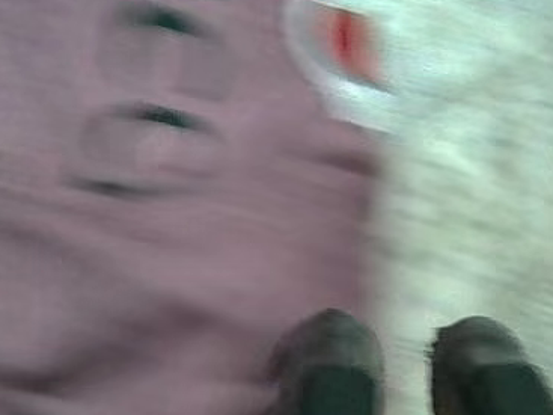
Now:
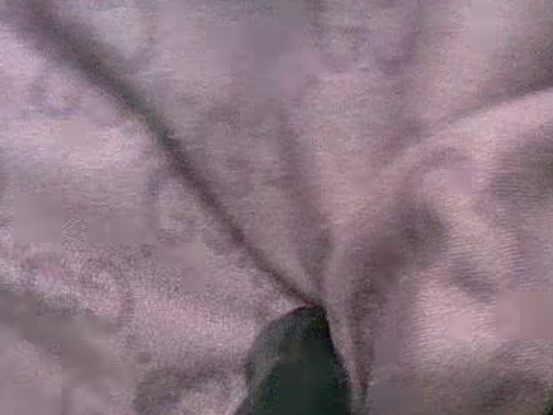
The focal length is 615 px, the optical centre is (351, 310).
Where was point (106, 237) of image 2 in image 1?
out of view
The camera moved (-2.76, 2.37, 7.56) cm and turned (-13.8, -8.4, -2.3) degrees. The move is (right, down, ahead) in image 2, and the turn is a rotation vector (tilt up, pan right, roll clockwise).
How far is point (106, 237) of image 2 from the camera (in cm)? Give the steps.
Same point in image 1: out of view, so can't triangulate
Estimated depth: about 9.6 cm
